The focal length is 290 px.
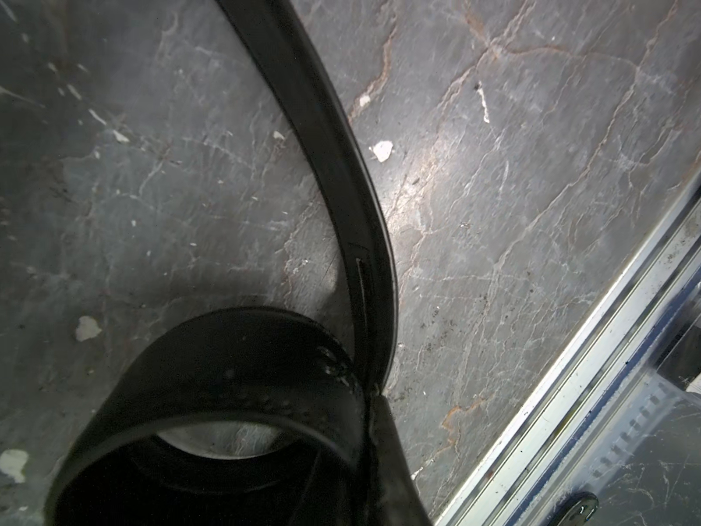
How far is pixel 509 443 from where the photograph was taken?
6.79 inches

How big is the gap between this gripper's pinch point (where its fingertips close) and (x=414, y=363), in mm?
47

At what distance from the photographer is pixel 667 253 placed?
16.4 cm

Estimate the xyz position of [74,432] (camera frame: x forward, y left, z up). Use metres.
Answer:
(0.105, 0.093, -0.054)

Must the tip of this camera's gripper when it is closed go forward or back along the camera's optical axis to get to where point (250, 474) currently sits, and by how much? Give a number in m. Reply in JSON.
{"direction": "forward", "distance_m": 0.024}

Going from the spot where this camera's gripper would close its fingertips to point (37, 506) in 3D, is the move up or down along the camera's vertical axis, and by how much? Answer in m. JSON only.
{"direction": "down", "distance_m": 0.031}

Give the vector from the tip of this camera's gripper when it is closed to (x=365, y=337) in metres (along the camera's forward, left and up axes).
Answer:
(0.022, -0.002, 0.020)

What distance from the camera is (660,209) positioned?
0.498 feet

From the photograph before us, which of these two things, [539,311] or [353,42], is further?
[539,311]

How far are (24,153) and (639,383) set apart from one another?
31.6 cm

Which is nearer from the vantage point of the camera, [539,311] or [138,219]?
[138,219]

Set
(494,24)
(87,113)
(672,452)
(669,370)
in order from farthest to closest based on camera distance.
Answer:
1. (672,452)
2. (669,370)
3. (494,24)
4. (87,113)

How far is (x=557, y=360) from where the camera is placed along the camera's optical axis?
0.537 feet

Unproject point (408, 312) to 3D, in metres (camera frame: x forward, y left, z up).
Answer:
(0.127, -0.025, -0.020)

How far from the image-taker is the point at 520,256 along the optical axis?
13.5 centimetres

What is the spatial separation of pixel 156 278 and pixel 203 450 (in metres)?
0.067

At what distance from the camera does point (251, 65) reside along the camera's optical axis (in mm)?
88

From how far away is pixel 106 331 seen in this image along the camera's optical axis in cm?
9.8

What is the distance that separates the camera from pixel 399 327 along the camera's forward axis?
0.419 feet

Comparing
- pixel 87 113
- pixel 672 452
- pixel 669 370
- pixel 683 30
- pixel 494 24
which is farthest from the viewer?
pixel 672 452

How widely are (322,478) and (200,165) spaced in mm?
87

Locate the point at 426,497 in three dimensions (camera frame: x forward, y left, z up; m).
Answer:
(0.165, -0.043, -0.121)

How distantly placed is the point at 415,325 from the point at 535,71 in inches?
4.25

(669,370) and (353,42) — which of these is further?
(669,370)

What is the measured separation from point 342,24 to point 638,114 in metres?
0.143

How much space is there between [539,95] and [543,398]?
153 millimetres

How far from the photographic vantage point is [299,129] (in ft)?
0.307
